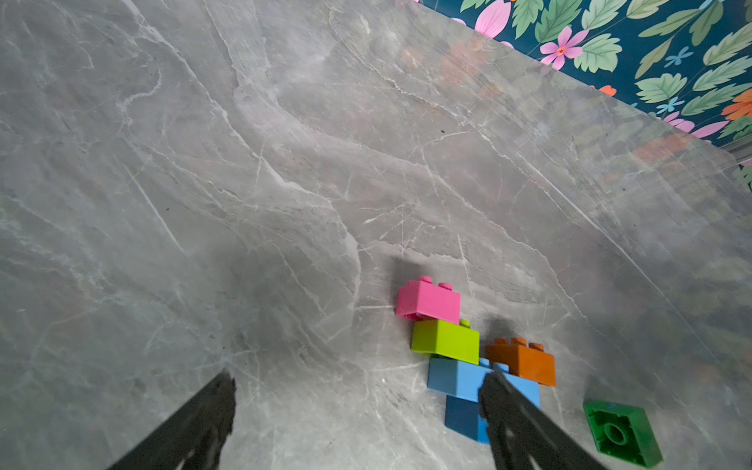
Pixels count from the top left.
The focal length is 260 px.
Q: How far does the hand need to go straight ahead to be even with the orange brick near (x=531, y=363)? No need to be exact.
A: Looks like 2in.
